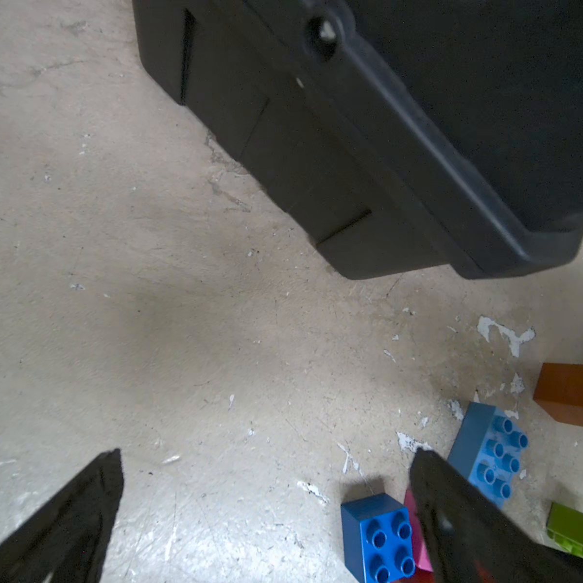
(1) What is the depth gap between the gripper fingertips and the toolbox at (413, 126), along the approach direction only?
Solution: 4.1cm
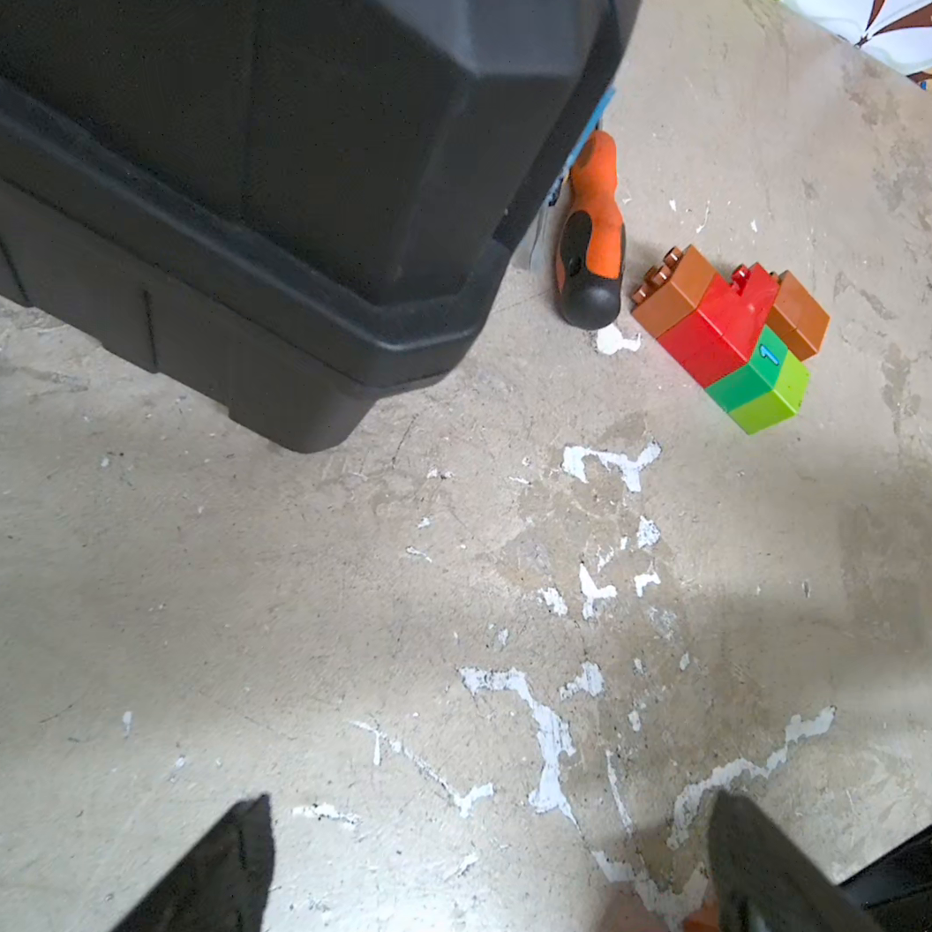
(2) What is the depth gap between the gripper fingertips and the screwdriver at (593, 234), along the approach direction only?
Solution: 23.9cm
